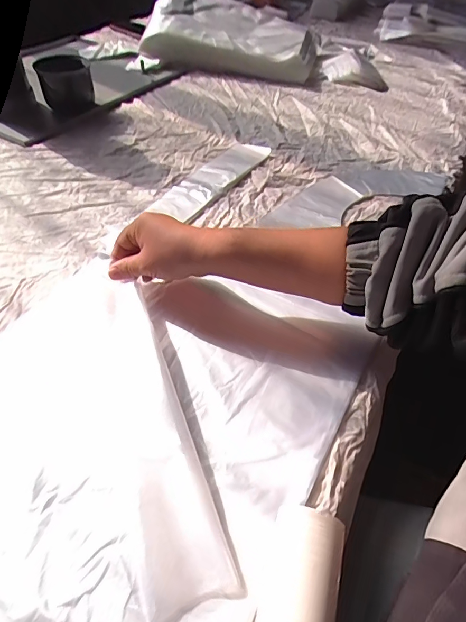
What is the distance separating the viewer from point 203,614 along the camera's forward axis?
0.816 feet

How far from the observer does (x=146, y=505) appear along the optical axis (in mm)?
282

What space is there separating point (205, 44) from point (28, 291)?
71.2 centimetres

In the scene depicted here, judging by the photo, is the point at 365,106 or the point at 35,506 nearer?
the point at 35,506

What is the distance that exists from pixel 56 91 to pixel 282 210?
0.472m

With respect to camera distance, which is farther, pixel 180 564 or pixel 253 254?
pixel 253 254

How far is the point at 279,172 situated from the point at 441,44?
903mm

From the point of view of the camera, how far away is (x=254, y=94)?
81.9 cm

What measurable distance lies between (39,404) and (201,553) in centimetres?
18.1

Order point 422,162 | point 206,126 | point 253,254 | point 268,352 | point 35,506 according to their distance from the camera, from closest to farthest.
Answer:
point 35,506
point 253,254
point 268,352
point 422,162
point 206,126

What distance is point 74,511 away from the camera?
0.936ft

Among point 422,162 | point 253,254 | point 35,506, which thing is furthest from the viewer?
point 422,162

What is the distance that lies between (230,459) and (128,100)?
0.717 m

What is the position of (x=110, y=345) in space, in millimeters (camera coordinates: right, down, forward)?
(-112, 32, 372)

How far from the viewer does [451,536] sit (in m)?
0.213

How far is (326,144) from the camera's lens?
2.232 ft

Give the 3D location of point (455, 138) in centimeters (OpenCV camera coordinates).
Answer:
(40.4, -31.2, 72.6)

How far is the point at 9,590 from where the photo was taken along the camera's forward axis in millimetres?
253

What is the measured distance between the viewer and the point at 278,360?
15.07 inches

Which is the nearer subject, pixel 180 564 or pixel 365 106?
pixel 180 564

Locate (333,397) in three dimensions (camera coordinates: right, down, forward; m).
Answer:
(0.089, 0.077, 0.355)

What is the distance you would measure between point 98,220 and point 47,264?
9.7 cm

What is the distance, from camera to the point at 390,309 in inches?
11.92
